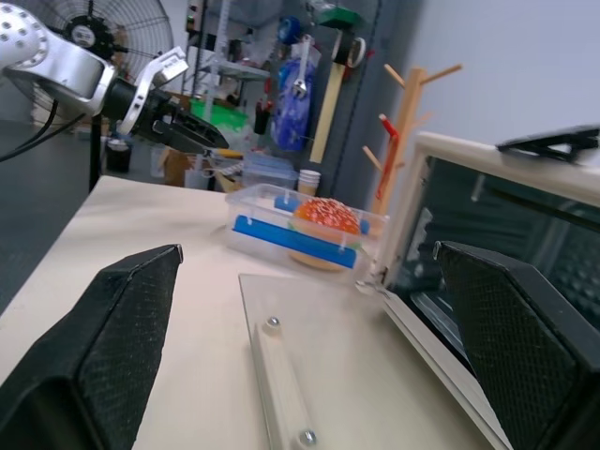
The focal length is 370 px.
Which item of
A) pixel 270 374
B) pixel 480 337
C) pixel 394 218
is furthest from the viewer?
pixel 394 218

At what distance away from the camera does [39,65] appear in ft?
1.162

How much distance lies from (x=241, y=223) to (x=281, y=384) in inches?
9.41

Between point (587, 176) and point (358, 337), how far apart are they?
0.218 metres

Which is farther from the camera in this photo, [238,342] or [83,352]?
[238,342]

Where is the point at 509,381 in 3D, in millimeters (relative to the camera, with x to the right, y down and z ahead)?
(41, 30, 70)

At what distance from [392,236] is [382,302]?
0.065 meters

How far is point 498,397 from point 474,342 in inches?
0.48

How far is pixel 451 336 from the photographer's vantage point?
12.82 inches

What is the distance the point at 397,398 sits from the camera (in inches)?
10.97

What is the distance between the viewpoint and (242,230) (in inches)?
17.83

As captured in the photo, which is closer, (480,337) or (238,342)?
(480,337)

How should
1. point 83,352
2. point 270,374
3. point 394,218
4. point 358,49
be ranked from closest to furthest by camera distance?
point 83,352 → point 270,374 → point 394,218 → point 358,49

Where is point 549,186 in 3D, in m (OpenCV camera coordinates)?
(0.162, -0.024, 0.232)

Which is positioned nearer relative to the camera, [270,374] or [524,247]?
[270,374]

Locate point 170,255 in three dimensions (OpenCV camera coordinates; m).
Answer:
(-0.032, 0.008, 0.096)

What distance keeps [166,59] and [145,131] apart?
8.6 cm

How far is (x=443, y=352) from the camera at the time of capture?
296 millimetres

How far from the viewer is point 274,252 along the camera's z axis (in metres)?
0.465

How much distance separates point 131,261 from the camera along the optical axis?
3.19 inches

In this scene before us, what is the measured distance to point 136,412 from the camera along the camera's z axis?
7.1cm

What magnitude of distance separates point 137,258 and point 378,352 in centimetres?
28.8

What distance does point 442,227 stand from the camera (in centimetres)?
36.9
